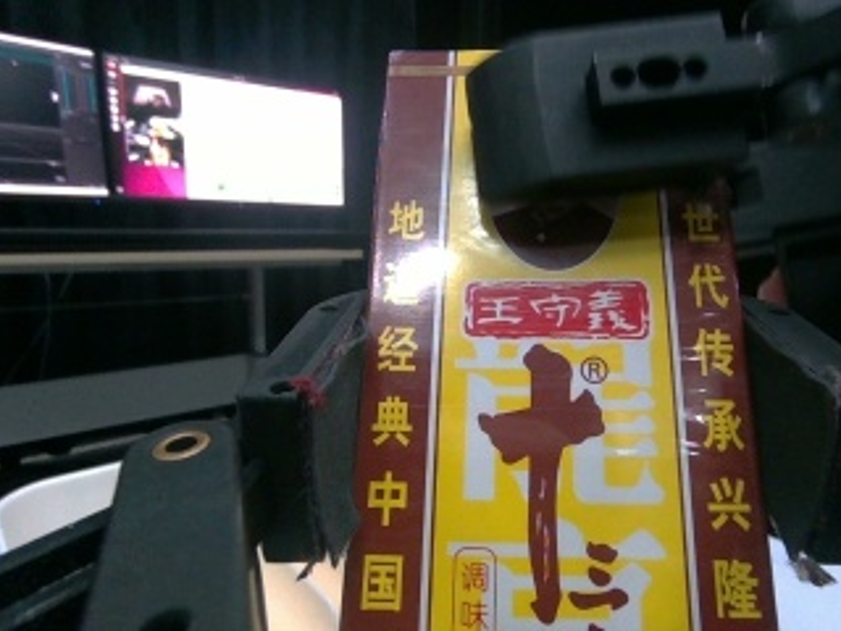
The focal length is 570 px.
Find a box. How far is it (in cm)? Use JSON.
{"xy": [558, 485], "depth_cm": 7.3}
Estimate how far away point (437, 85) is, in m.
0.094
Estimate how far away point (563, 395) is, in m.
0.077
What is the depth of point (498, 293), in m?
0.082
